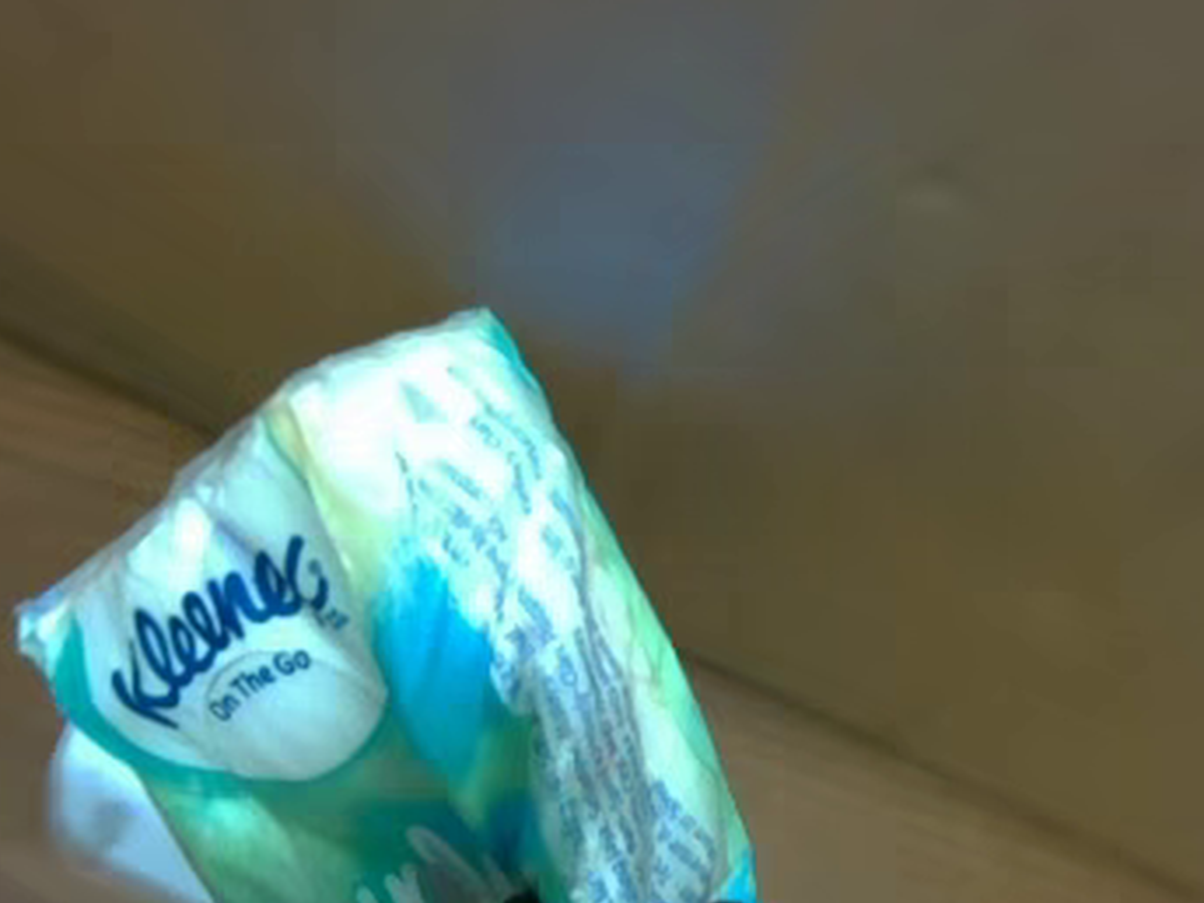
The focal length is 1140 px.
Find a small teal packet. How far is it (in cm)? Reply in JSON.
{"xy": [358, 649], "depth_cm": 8.4}
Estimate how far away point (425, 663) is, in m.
0.08
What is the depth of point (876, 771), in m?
0.43
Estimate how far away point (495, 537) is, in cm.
8.5
